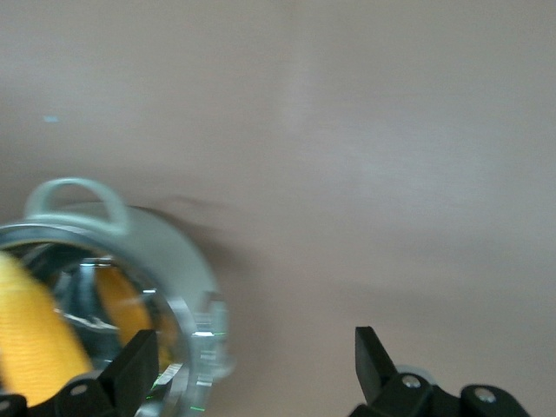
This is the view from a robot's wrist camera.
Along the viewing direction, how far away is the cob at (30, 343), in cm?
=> The range from the camera to the cob at (30, 343) is 25 cm.
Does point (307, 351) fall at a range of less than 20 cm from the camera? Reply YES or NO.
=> NO.
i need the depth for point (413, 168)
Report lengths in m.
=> The distance from the camera to point (413, 168) is 0.39 m.
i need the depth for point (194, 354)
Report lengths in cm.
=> The camera is separated from point (194, 354) by 29 cm.
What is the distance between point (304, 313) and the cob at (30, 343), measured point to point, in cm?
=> The distance separating point (304, 313) and the cob at (30, 343) is roughly 27 cm.
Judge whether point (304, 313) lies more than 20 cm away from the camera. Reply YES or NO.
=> YES.
